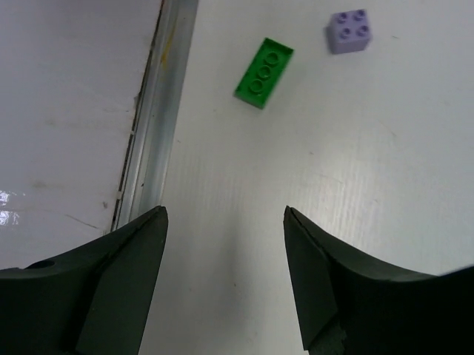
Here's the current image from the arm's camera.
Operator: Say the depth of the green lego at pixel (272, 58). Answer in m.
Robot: roughly 0.281 m
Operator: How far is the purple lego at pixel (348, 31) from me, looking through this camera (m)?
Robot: roughly 0.265 m
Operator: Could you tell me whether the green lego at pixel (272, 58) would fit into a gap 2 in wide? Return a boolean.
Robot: true
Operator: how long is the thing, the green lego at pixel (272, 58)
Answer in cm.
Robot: roughly 6.7 cm
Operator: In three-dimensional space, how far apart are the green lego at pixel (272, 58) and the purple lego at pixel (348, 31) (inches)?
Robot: roughly 2.9 in
